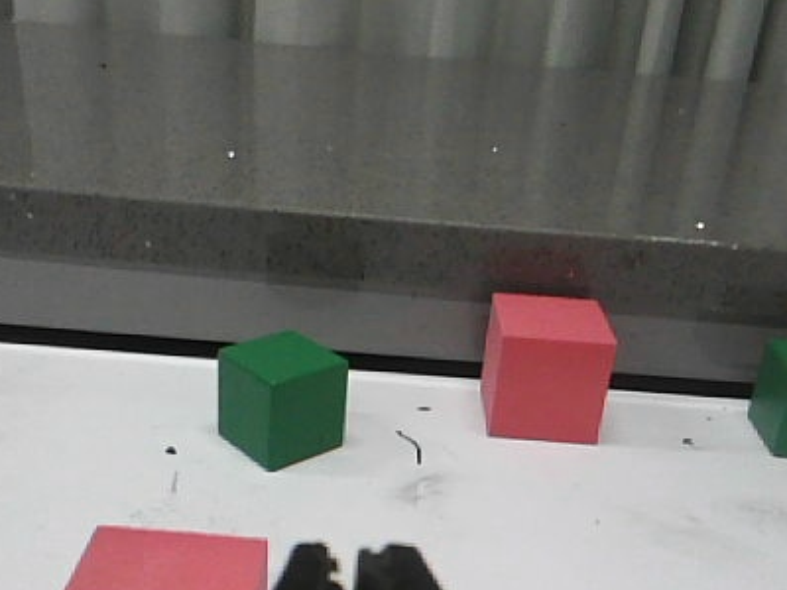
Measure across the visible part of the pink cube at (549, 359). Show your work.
Actual size: about 7.9 cm
Edges: (543, 440), (554, 298)
Apparent size = sqrt((554 - 543)^2 + (440 - 298)^2) = 142 px
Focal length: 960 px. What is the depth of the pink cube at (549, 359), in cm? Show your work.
Depth = focal length * actual size / apparent size = 960 * 7.9 / 142 = 53.4 cm
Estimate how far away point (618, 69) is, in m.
1.110
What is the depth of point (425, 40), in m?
1.106
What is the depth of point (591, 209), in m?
0.584
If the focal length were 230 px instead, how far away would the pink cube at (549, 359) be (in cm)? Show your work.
Depth = focal length * actual size / apparent size = 230 * 7.9 / 142 = 12.8 cm
